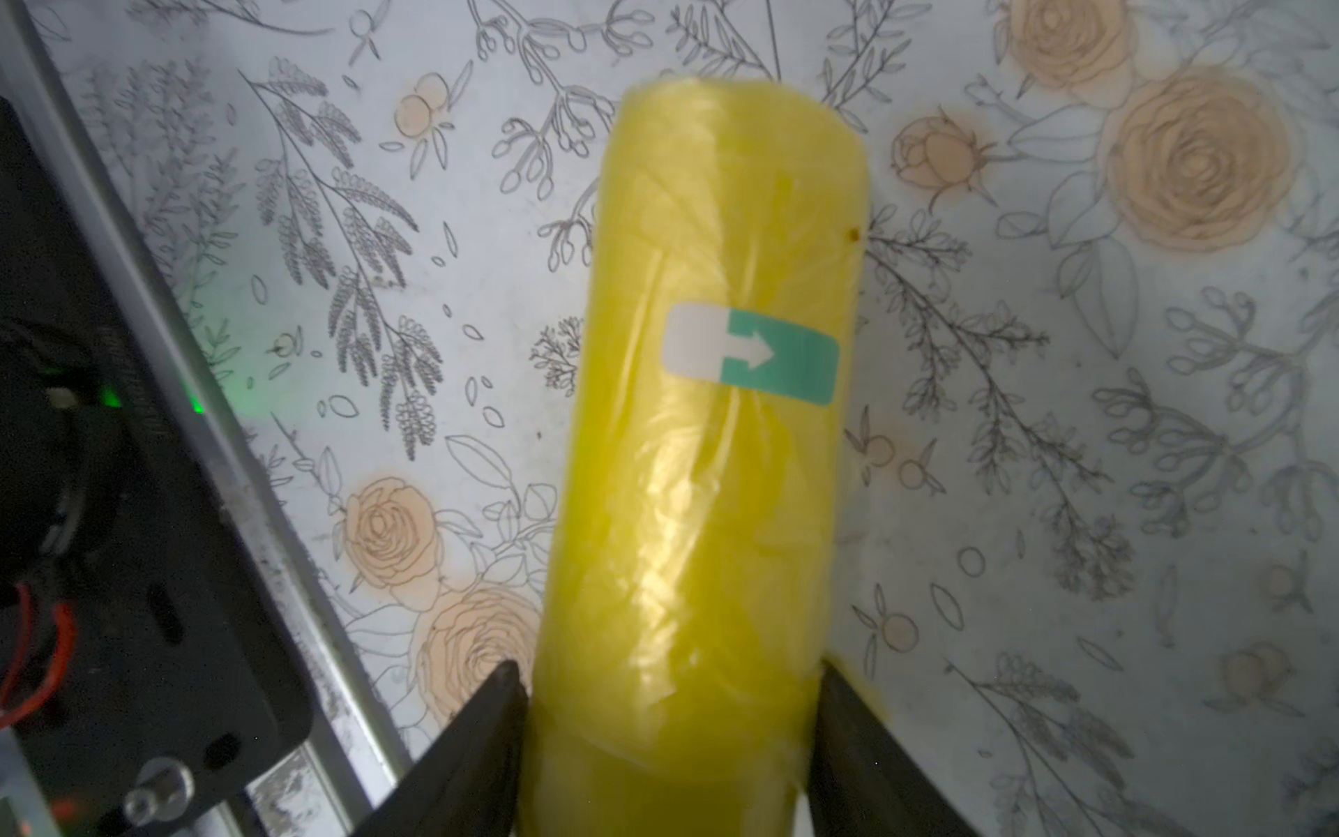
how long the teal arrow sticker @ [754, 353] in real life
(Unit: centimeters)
~2.8 cm

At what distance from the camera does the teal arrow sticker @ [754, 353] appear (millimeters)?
~67 mm

